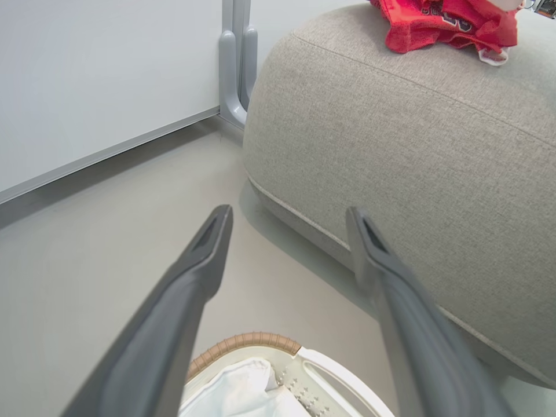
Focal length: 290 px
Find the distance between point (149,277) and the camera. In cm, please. 43.0cm
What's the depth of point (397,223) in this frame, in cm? 31.2cm
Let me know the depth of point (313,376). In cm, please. 25.7cm
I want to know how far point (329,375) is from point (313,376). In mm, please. 18mm
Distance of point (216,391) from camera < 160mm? no
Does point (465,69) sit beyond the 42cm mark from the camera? no
